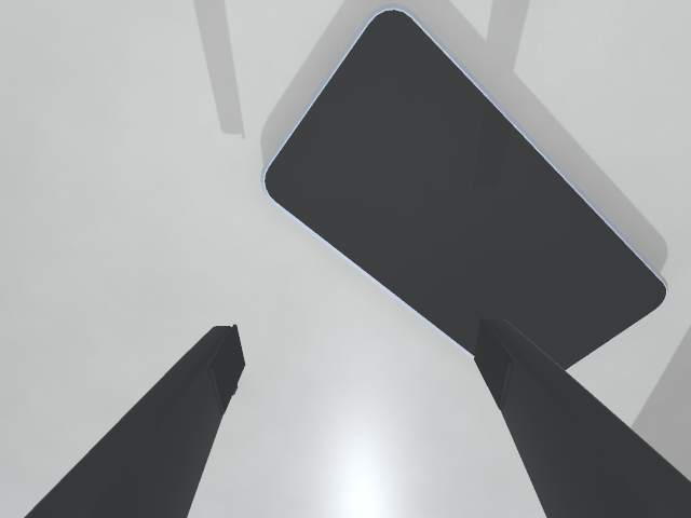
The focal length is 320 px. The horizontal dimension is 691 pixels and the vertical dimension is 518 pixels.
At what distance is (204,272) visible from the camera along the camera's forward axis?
136 mm

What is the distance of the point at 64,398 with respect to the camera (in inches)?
6.70

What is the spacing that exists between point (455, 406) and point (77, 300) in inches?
7.38

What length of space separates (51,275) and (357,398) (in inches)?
6.00

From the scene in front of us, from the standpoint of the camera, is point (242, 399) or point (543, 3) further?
point (242, 399)

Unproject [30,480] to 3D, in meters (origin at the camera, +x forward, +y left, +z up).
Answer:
(0.200, 0.199, -0.141)

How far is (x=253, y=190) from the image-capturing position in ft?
0.398

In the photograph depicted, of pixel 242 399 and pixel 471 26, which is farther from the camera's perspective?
pixel 242 399

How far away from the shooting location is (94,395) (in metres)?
0.168

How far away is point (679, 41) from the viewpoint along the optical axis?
0.320 ft

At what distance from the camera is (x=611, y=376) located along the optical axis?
148 millimetres

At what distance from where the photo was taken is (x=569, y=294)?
12.4cm

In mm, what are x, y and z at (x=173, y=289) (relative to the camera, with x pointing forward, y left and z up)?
(140, 76, -14)

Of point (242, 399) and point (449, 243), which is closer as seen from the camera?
point (449, 243)

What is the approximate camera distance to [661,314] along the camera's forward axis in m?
0.134

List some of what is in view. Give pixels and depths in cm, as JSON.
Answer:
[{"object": "phone", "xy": [454, 200], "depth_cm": 11.1}]

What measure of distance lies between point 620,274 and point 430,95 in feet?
0.323

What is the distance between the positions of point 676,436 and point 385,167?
0.204 m
